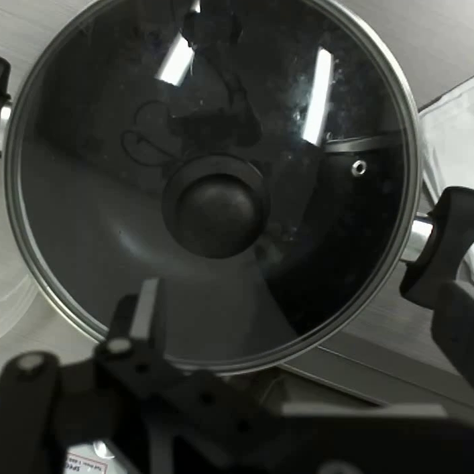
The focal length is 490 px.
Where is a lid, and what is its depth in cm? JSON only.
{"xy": [251, 195], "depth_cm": 24.8}
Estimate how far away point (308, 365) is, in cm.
41.3
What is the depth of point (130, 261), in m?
0.310
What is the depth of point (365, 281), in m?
0.301
